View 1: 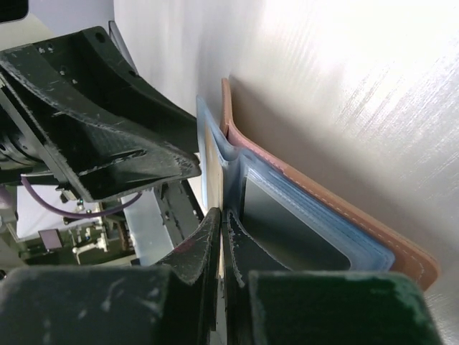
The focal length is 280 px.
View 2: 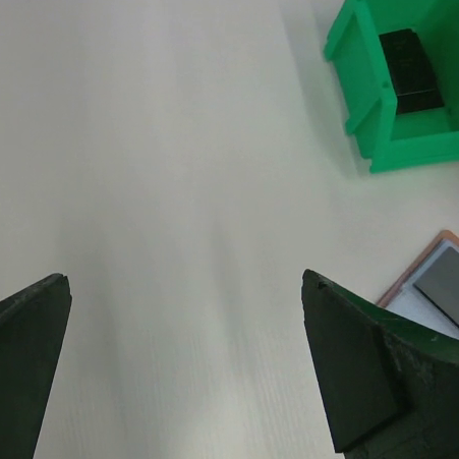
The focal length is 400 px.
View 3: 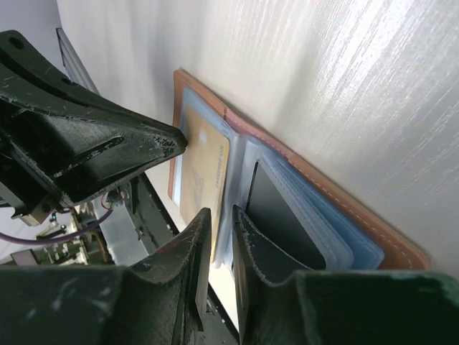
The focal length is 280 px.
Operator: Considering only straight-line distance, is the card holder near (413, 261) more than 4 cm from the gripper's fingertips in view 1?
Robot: Yes
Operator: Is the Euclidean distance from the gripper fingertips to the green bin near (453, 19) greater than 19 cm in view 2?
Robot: Yes
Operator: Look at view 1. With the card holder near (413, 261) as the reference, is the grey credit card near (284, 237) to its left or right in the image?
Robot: Left
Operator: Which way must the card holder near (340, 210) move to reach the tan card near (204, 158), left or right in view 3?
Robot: Left
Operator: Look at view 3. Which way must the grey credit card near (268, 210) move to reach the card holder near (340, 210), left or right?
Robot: Right
